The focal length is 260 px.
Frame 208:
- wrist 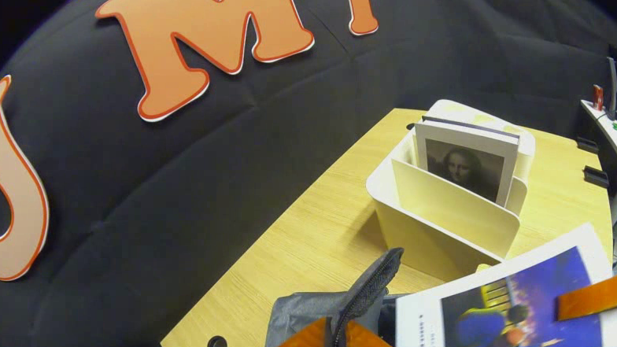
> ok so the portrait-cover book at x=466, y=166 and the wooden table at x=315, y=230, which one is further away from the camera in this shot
wooden table
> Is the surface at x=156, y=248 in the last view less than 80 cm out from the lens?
Yes.
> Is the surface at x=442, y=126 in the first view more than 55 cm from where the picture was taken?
No.
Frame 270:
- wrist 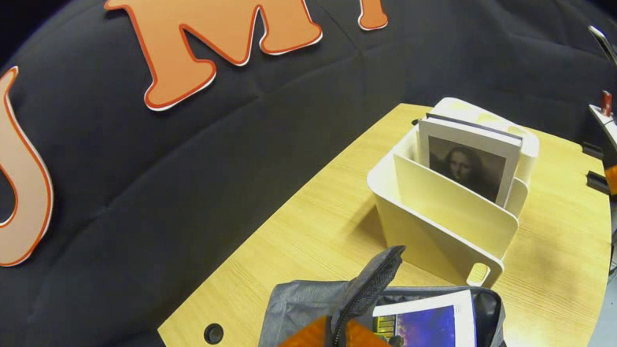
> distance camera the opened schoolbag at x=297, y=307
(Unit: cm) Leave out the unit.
38.5
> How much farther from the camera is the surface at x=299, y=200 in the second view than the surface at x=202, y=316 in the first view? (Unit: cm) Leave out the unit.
19.3
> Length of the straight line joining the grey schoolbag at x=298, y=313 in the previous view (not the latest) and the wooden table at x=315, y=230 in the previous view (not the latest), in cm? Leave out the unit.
23.4
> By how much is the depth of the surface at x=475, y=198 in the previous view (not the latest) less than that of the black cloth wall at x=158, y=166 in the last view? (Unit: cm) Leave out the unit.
5.9
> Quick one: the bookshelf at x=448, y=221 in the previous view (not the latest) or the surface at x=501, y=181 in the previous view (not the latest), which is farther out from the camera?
bookshelf at x=448, y=221 in the previous view (not the latest)
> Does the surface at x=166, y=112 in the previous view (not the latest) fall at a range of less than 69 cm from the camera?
Yes.
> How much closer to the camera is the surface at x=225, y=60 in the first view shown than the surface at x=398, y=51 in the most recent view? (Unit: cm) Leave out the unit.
36.1
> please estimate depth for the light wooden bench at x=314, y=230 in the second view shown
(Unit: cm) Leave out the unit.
56.3
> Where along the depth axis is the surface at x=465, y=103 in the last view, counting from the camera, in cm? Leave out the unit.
48.4
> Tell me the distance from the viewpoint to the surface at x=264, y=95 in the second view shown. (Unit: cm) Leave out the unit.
47.9
